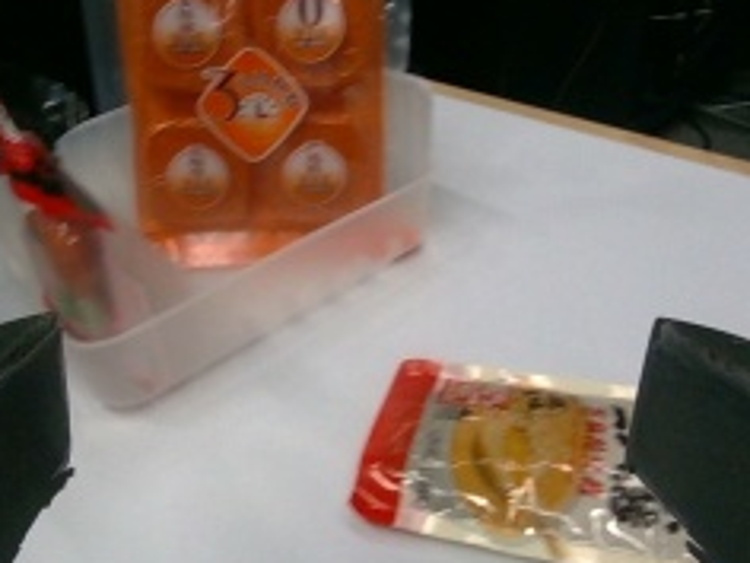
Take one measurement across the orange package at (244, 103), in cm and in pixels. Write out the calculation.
Real span ≈ 14.3 cm
Edges: (131, 103), (382, 103)
Span in the image = 382 − 131 = 251 px
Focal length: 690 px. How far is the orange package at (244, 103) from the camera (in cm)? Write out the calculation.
Distance from the camera = focal length × real span / span in the image = 690 × 14.3 / 251 = 39.3 cm
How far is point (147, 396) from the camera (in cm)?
33.3
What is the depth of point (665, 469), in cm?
8.6
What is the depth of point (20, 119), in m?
0.292
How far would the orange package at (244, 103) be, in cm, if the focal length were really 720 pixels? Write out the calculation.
Distance from the camera = focal length × real span / span in the image = 720 × 14.3 / 251 = 41.0 cm
